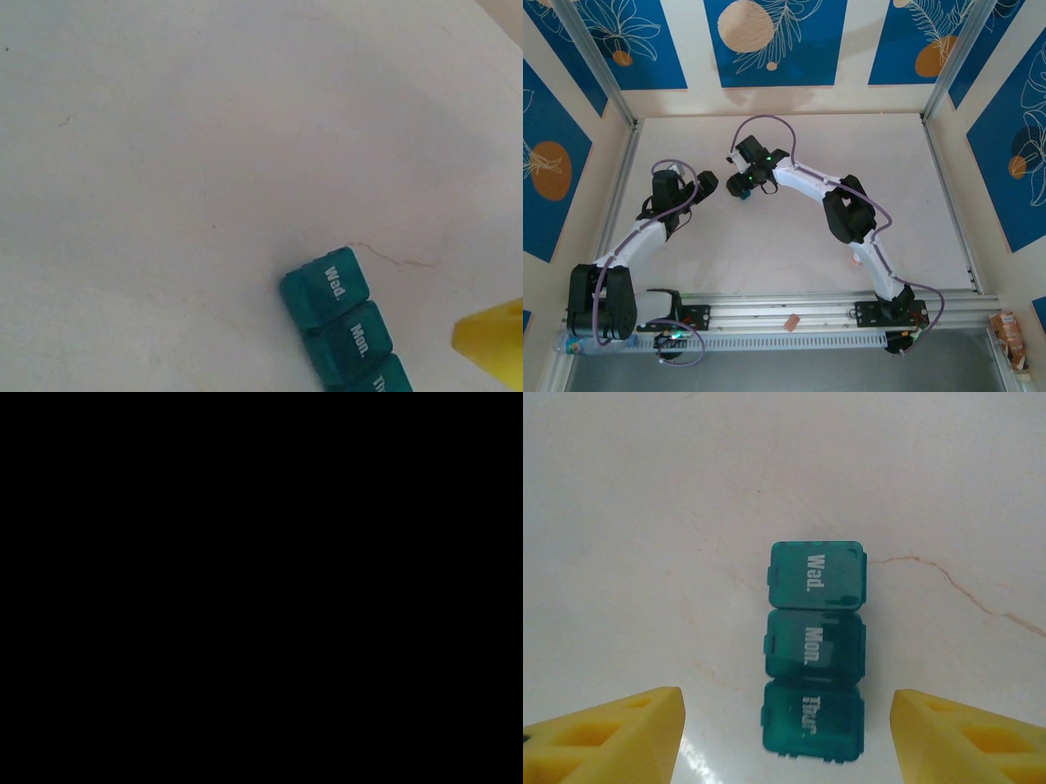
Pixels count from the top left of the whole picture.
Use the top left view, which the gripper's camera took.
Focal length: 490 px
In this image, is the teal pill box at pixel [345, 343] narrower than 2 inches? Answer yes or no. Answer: yes
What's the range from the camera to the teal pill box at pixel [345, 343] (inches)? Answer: It's roughly 8.9 inches from the lens.
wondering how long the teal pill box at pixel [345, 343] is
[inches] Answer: Roughly 1.6 inches at its longest.
